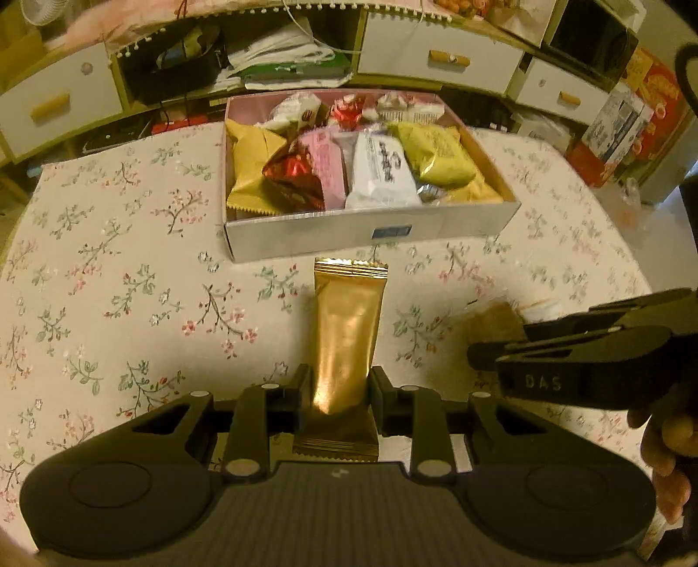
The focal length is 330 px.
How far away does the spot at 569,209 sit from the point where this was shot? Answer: approximately 34.3 cm
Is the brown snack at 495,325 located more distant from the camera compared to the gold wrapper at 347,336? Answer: yes
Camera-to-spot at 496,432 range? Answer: approximately 7.0 cm
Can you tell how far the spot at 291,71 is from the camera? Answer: approximately 55.8 cm
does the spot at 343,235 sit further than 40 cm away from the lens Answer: no
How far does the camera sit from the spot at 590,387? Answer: approximately 9.2 cm
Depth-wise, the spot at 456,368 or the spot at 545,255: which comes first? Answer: the spot at 456,368
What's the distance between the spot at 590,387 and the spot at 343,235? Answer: approximately 19.6 cm
